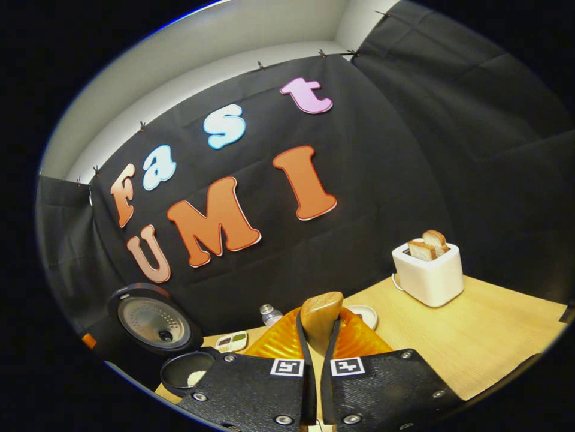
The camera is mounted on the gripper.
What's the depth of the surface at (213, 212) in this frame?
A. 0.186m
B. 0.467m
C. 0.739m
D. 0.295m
C

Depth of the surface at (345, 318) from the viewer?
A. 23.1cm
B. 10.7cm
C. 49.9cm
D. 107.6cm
B

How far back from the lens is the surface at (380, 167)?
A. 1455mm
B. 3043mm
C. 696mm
C

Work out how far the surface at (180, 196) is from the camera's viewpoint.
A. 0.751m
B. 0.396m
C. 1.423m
A

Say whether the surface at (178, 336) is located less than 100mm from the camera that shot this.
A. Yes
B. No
B

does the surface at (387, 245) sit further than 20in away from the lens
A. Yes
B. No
A

